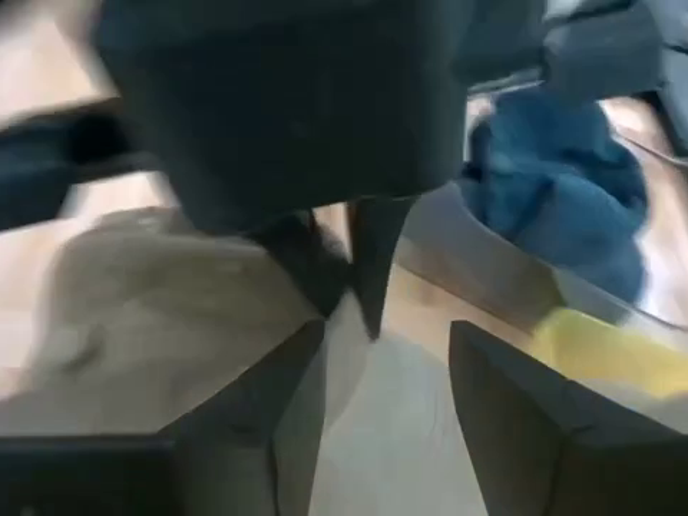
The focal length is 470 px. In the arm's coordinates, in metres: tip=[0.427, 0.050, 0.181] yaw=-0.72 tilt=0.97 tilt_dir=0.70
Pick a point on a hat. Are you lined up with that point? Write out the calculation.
Hat: at (381, 422)
Spot straight below the gripper: (294, 475)
Offset right in the picture ≈ 0.052 m
Offset up in the picture ≈ 0.033 m
Picture right, in the arm's axes = (cos(yaw), sin(yaw)) = (cos(-0.72), sin(-0.72)) = (0.752, -0.659)
Picture up, in the arm's axes = (-sin(yaw), cos(yaw)) = (0.659, 0.752)
Move = offset right × picture right + offset up × picture up = 0.052 × (0.752, -0.659) + 0.033 × (0.659, 0.752) = (0.061, -0.009) m
New position = tip + move = (0.427, 0.050) + (0.061, -0.009) = (0.488, 0.041) m
Distance to move = √(0.061² + (-0.009)²) = 0.062 m
Lined up (within 0.02 m)? 0.062 ≥ 0.02, so no
